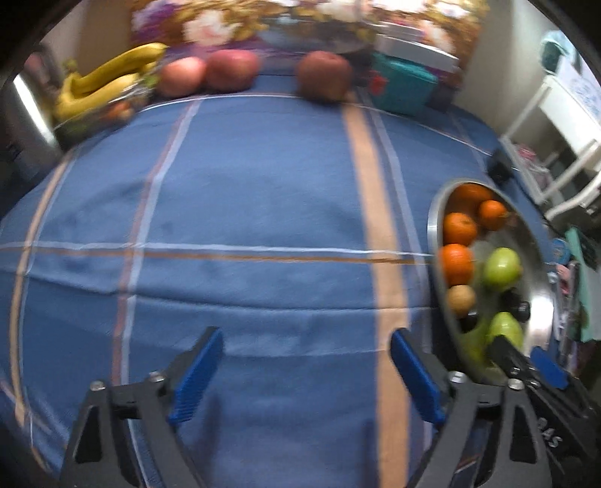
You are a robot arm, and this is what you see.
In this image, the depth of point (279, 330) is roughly 5.9 in.
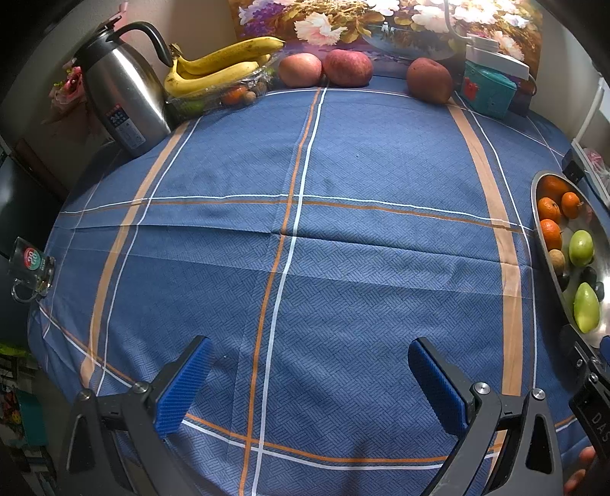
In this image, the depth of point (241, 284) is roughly 7.3 in.
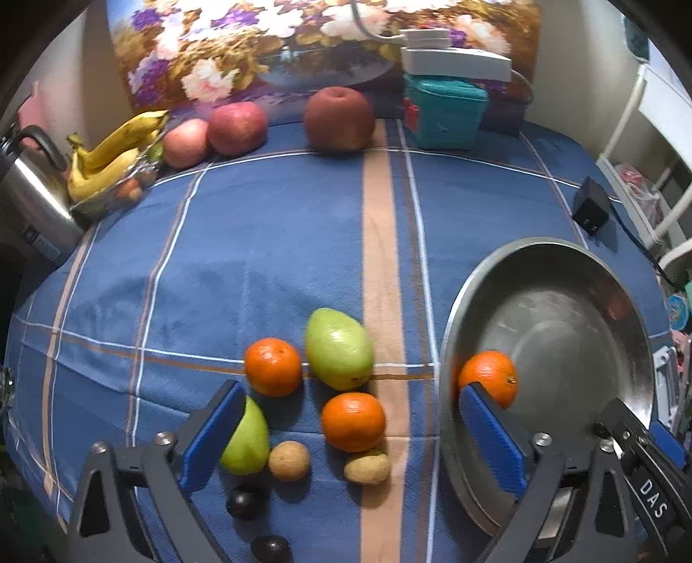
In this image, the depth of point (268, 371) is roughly 5.6 in.
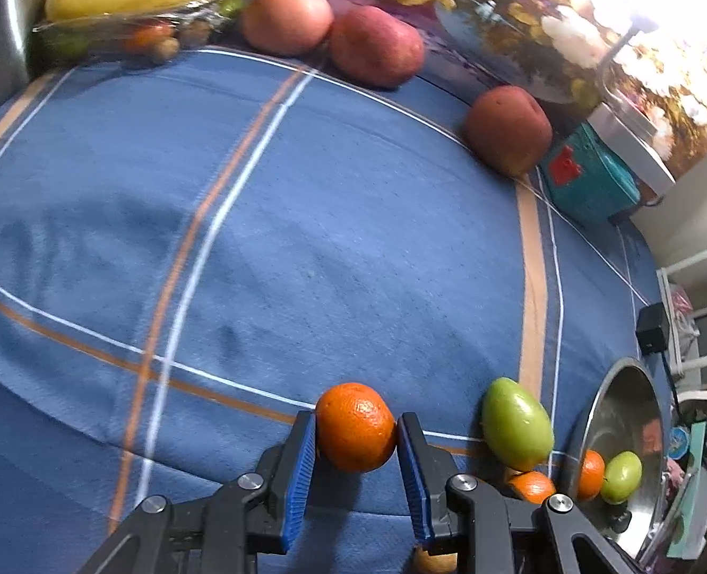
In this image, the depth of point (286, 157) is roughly 6.9 in.
